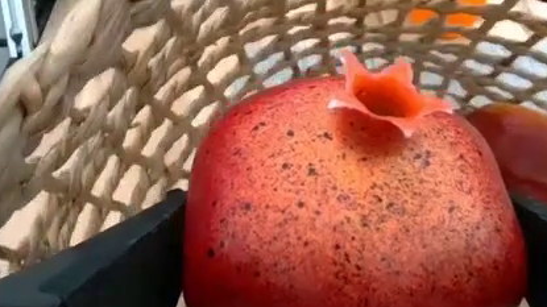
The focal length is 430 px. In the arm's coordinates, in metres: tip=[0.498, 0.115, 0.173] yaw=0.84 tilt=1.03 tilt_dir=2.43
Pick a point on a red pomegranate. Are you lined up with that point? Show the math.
Red pomegranate: pixel (353, 225)
Spot straight below the gripper: (353, 206)
Gap right in the image ~ -0.002 m
Gap up in the image ~ -0.020 m
Image right, in the arm's axes = (cos(yaw), sin(yaw)) = (cos(0.84), sin(0.84)) = (0.667, 0.745)
Image up, in the arm's axes = (-sin(yaw), cos(yaw)) = (-0.745, 0.667)
Move = gap right * image right + gap up * image up = -0.002 * (0.667, 0.745) + (-0.020) * (-0.745, 0.667) = (0.014, -0.015) m
Goal = tip + move = (0.498, 0.115) + (0.014, -0.015) = (0.512, 0.100) m
Length of the move = sqrt(0.014**2 + (-0.015)**2) = 0.021 m
Lined up (within 0.02 m)? 0.021 >= 0.02, so no
